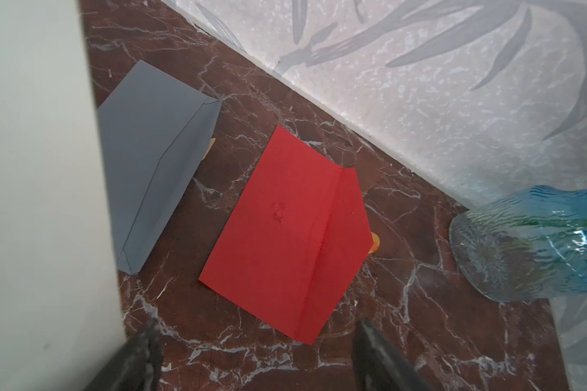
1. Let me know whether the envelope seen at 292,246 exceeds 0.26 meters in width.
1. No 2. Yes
1.
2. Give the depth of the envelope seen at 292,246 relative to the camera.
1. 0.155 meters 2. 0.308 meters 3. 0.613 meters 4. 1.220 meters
2.
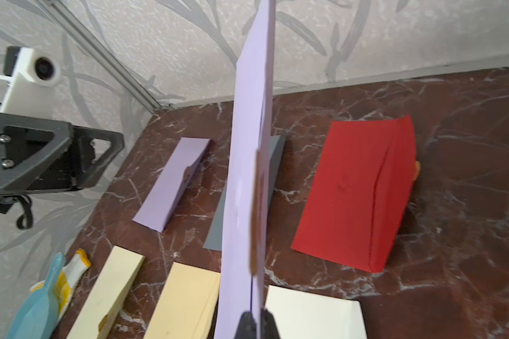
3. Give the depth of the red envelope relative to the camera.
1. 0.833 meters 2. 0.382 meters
2.
